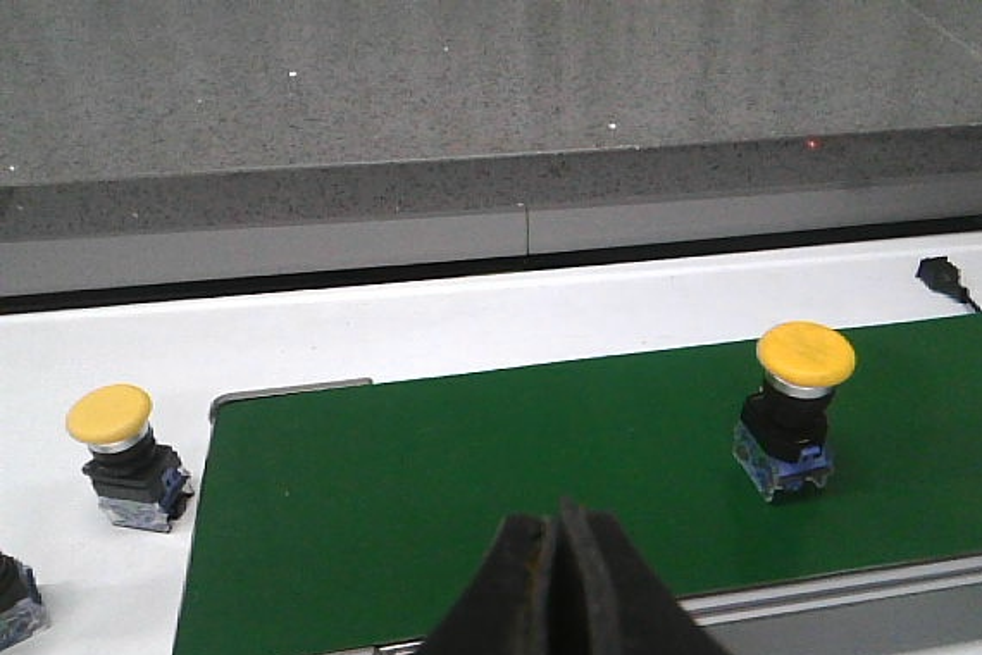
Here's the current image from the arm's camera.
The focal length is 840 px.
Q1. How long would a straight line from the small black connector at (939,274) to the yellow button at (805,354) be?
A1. 32 cm or so.

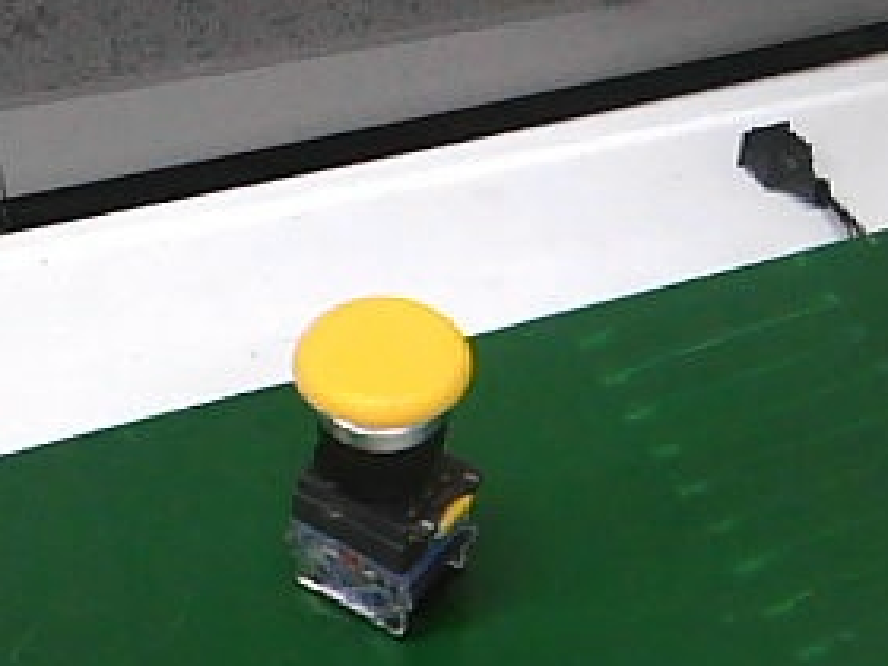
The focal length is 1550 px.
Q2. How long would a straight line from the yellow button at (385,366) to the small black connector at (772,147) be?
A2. 34 cm or so.

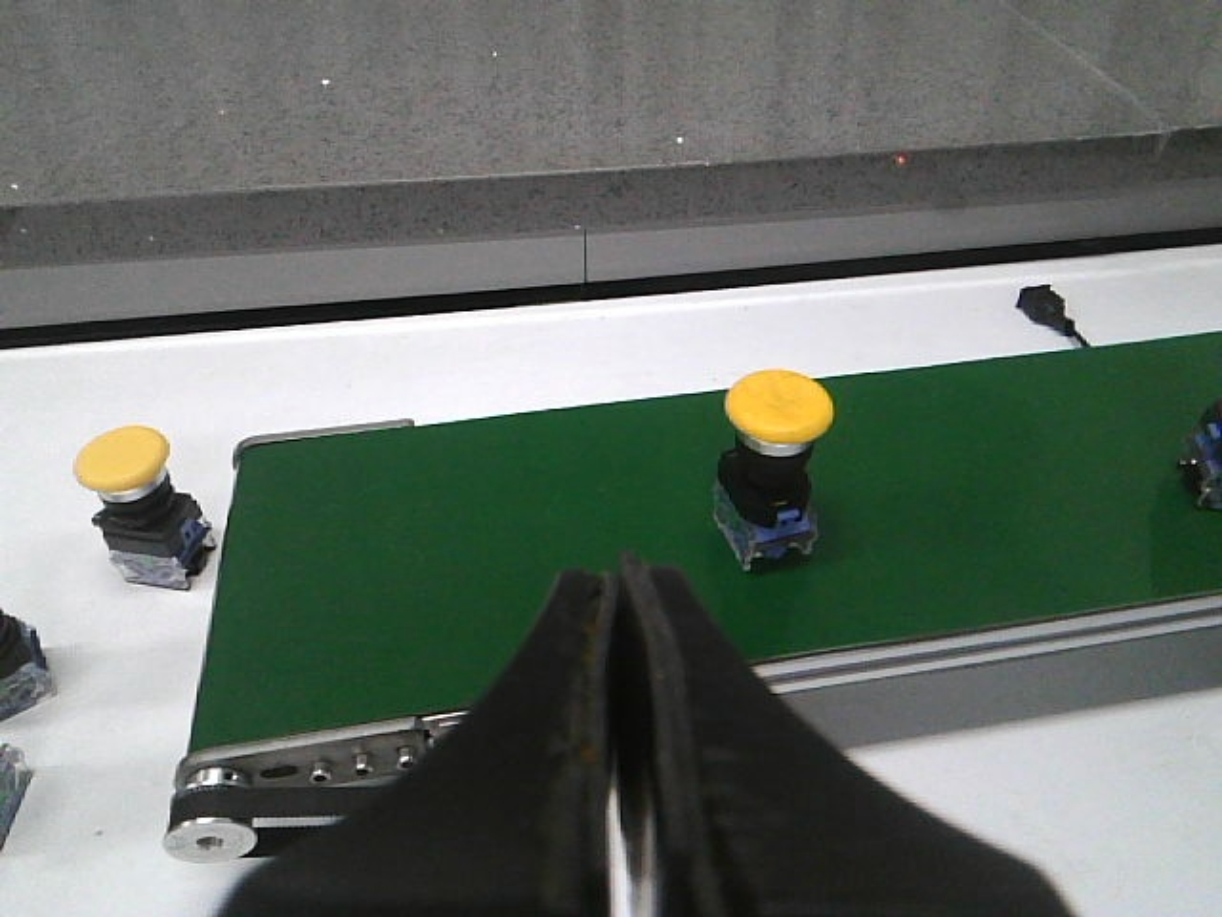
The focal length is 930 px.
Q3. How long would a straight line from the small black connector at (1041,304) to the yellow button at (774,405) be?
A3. 36 cm or so.

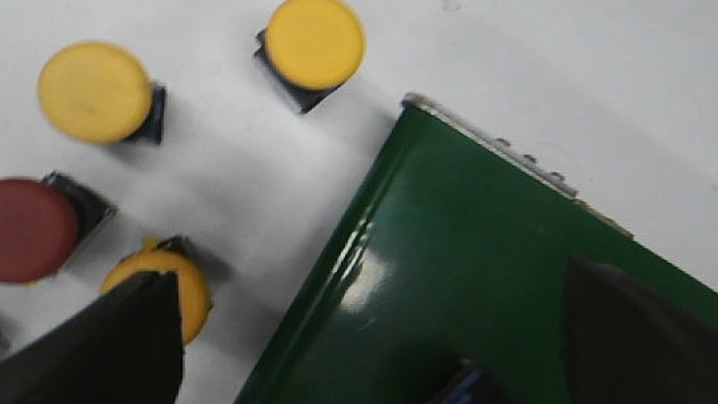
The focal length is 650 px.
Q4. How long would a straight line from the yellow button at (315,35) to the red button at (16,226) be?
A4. 13 cm or so.

